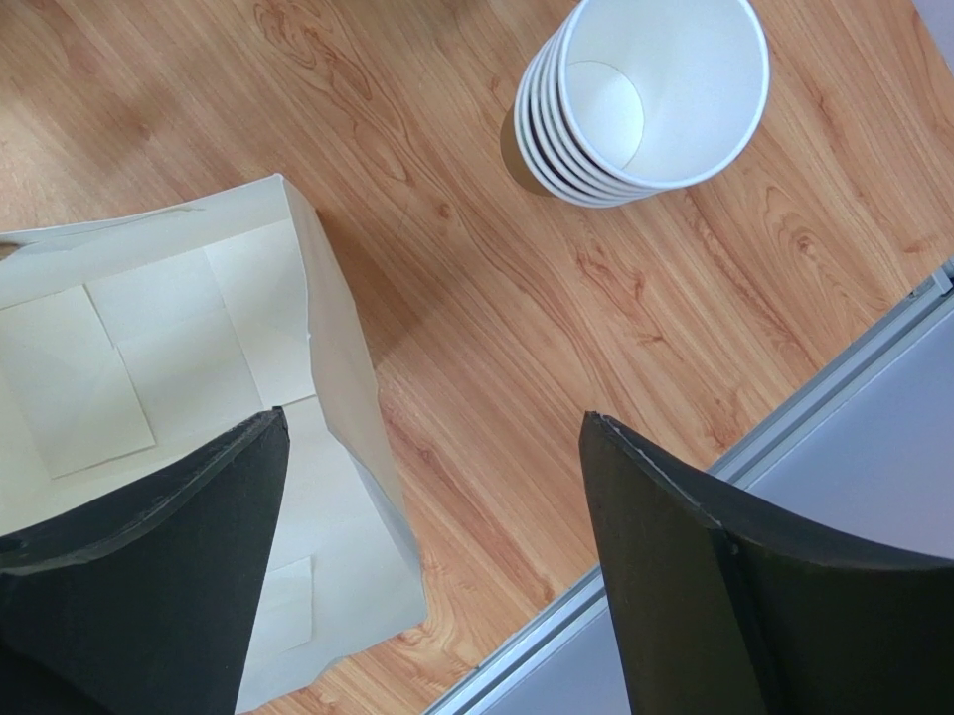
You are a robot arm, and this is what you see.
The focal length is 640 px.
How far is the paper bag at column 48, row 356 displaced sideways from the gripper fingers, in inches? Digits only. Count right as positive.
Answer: -9.2
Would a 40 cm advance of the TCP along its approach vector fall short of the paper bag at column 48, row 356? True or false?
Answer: false
